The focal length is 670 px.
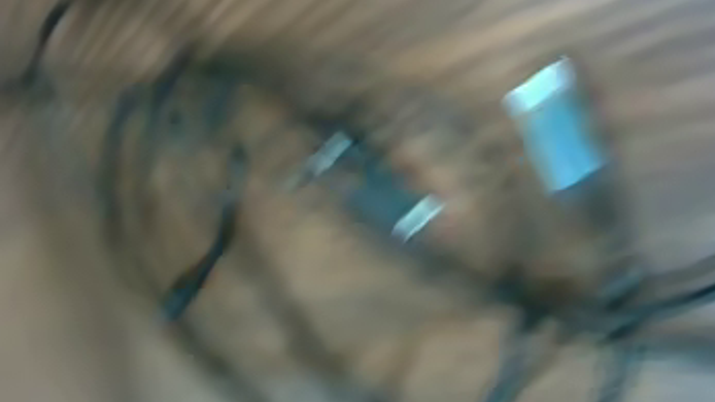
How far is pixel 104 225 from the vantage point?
34.4 centimetres

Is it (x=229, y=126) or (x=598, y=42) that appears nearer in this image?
(x=598, y=42)

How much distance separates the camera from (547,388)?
0.202m

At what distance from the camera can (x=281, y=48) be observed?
0.222m

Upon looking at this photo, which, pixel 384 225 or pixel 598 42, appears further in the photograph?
pixel 384 225

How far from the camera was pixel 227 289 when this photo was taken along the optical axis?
29.1 cm

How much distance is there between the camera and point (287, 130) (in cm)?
23.3

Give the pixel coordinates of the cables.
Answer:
(347, 252)

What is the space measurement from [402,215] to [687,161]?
0.085 meters

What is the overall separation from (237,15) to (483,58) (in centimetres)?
9.3

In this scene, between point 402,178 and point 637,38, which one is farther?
point 402,178

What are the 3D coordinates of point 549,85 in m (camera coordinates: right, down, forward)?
(0.047, -0.029, 0.170)

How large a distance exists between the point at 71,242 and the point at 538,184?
0.292 m

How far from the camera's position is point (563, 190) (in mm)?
178

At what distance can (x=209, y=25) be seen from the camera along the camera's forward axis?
240 millimetres

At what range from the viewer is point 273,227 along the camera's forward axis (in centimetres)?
25.7

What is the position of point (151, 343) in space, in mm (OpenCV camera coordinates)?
(-113, 78, 357)

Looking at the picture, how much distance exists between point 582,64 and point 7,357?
53.3 centimetres
